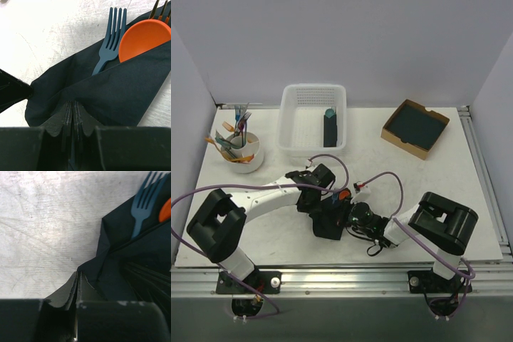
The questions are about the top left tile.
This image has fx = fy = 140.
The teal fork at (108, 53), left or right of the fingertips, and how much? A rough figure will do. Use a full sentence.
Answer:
With respect to the gripper tips, the lateral displacement of the teal fork at (108, 53) is 37 mm right.
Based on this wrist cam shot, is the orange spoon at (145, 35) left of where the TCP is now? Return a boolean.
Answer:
false
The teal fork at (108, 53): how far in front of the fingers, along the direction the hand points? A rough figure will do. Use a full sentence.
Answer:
The gripper's remaining advance to be level with the teal fork at (108, 53) is 31 mm.
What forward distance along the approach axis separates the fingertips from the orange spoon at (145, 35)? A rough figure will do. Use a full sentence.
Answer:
In the pointing direction, the distance still to close between the jaws and the orange spoon at (145, 35) is 15 mm.
